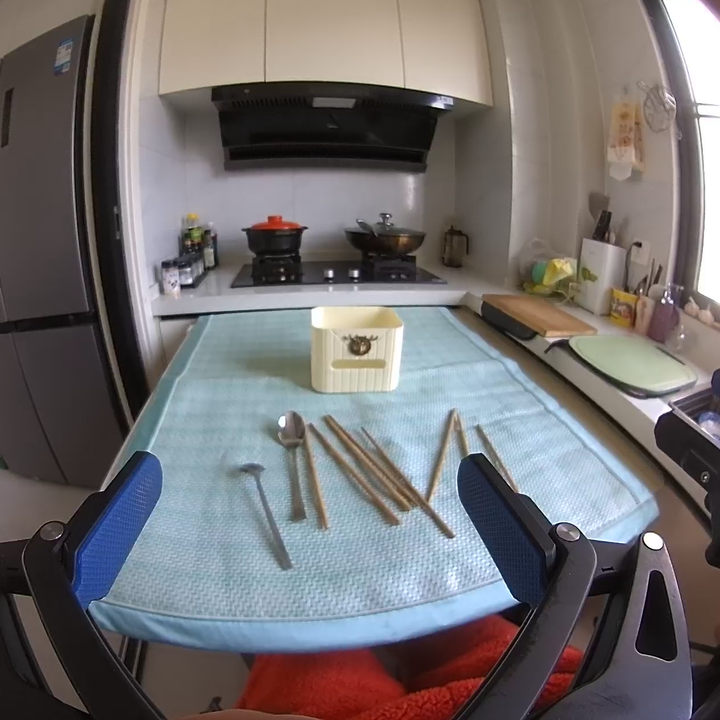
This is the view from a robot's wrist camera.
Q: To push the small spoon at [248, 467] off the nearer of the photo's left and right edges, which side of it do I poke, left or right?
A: right
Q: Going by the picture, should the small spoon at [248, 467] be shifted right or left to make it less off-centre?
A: right
